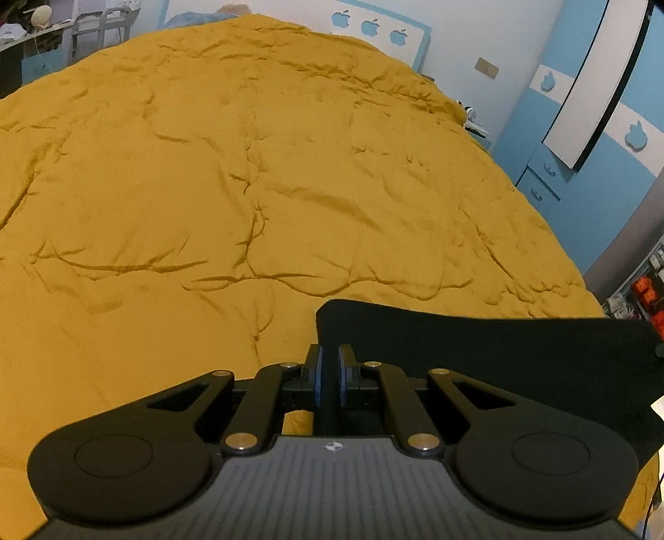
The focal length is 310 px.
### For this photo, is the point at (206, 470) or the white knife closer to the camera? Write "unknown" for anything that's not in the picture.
unknown

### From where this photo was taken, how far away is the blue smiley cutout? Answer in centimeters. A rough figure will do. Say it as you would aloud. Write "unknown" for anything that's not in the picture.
unknown

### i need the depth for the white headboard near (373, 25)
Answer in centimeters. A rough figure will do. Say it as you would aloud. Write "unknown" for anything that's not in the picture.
One hundred thirty centimetres.

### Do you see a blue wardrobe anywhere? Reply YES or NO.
YES.

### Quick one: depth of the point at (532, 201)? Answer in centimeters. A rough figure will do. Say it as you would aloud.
One hundred fifty-seven centimetres.

